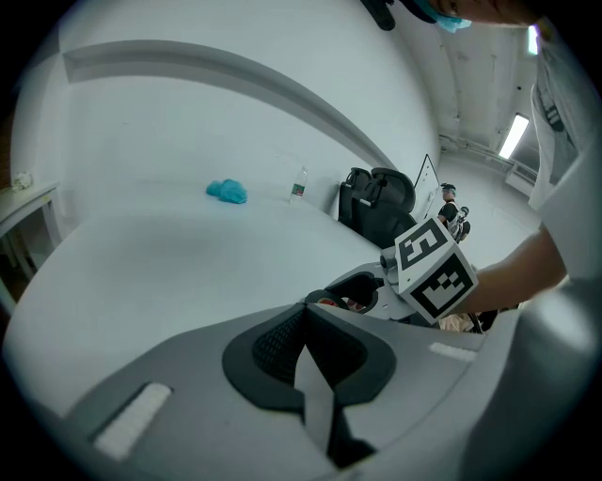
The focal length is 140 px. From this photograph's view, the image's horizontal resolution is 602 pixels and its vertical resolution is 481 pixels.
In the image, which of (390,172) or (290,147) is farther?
(290,147)

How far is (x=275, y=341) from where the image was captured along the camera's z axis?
0.222 feet

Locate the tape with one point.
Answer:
(331, 302)

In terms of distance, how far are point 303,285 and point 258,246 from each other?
14.2cm

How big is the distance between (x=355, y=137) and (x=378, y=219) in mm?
1043

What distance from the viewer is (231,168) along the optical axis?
788 millimetres

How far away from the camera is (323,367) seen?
0.252ft

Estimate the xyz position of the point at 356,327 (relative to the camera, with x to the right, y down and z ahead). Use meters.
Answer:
(0.029, 0.049, 0.068)

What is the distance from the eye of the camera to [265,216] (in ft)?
1.682

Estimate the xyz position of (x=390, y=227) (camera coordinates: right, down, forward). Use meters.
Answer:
(0.380, -0.046, 0.556)

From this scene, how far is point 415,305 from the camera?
0.318ft

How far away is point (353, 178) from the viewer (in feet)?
3.753

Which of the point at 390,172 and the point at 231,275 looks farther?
the point at 390,172

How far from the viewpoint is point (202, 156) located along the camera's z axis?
0.659 meters

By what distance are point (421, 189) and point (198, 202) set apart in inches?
87.90

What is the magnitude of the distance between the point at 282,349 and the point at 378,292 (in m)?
0.131

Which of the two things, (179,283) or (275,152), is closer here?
(179,283)

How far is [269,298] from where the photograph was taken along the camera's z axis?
206mm
